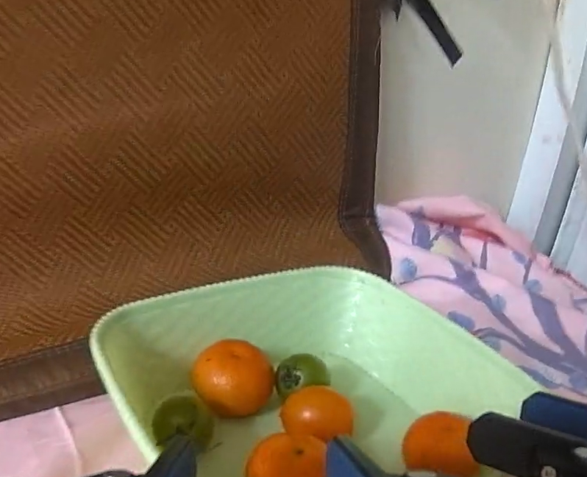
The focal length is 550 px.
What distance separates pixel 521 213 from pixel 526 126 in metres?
0.099

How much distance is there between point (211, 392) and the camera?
0.811 feet

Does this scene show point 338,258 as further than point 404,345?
Yes

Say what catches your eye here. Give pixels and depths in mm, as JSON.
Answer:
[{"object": "green tray", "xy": [404, 317], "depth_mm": 295}]

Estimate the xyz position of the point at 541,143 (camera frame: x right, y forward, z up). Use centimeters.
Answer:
(27.0, 55.3, 11.1)

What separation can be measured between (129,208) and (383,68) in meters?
0.225

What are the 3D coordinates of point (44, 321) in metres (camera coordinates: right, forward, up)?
(-0.148, 0.300, -0.046)

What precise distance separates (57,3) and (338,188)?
0.784ft

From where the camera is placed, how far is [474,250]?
1.617ft

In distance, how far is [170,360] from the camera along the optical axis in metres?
0.267

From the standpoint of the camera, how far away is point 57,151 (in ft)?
0.952

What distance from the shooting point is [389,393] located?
0.959ft

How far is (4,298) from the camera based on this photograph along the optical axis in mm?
300

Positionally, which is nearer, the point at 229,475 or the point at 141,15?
the point at 229,475

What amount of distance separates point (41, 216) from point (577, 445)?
29.4cm

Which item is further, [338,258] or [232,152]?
[338,258]

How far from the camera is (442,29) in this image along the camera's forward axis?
0.432 meters

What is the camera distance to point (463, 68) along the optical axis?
468 millimetres
